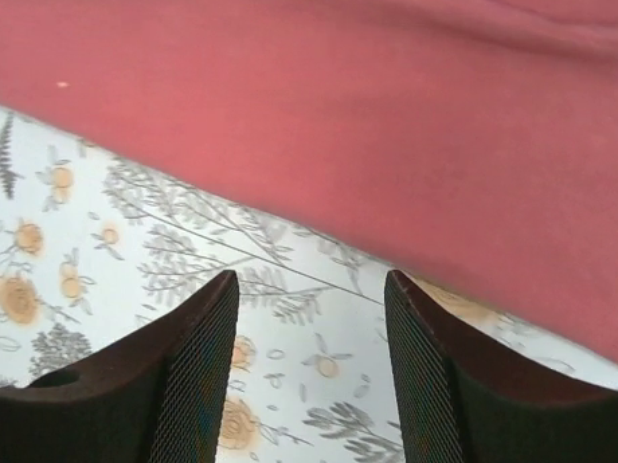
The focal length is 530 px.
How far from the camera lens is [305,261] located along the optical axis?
0.787 ft

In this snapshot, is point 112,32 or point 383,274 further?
point 112,32

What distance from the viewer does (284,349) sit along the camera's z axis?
251mm

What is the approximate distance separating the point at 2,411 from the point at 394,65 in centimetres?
19.7

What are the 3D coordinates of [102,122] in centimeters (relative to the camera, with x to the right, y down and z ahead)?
(-10.5, -5.6, 26.8)

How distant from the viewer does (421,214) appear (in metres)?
0.218

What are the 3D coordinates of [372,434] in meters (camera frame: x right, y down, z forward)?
(0.029, 0.092, 0.241)

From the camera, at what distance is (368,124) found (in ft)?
0.721

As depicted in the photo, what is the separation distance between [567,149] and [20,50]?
0.897 ft

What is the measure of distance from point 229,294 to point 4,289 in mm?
241

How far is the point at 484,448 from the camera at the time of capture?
62 millimetres

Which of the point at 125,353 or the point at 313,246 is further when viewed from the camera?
the point at 313,246

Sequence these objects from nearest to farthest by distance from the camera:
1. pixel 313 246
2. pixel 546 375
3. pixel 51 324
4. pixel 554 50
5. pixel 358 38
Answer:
pixel 546 375 < pixel 554 50 < pixel 358 38 < pixel 313 246 < pixel 51 324

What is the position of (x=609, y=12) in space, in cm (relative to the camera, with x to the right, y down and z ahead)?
(10.7, -7.8, 18.2)

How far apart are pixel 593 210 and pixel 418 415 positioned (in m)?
0.132

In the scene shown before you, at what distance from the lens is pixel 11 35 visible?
0.916 feet

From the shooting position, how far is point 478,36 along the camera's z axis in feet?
0.653

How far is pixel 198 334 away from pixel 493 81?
15.6 cm

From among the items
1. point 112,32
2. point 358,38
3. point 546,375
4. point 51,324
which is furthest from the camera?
point 51,324

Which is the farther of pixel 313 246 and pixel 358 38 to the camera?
pixel 313 246

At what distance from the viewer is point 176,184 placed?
25.8cm

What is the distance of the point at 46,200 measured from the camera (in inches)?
11.41

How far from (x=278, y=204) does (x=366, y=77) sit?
0.068 meters
